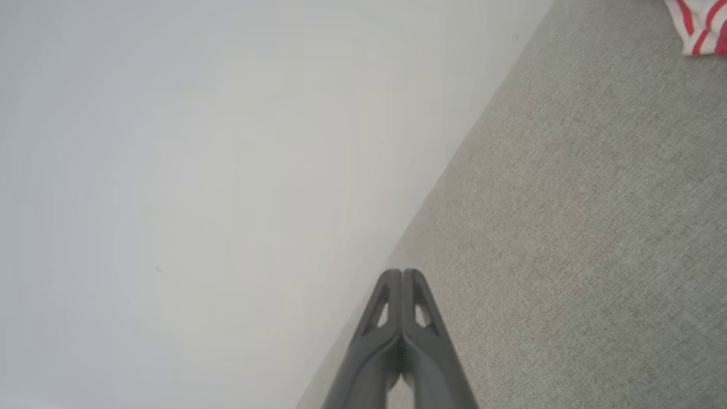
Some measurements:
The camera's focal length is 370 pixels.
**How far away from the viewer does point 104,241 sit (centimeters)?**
65.0 cm

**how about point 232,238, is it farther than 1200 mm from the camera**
No

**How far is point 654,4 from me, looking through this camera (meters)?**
0.208 m

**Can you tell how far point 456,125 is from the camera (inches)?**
23.2 in

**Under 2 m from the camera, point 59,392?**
Yes

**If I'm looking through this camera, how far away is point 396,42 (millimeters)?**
534 mm

